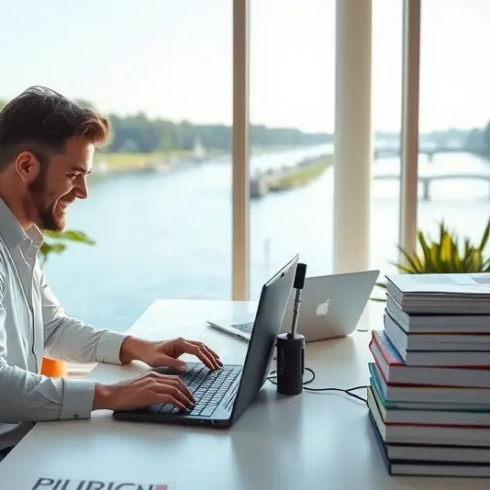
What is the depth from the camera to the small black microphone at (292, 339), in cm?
167.9
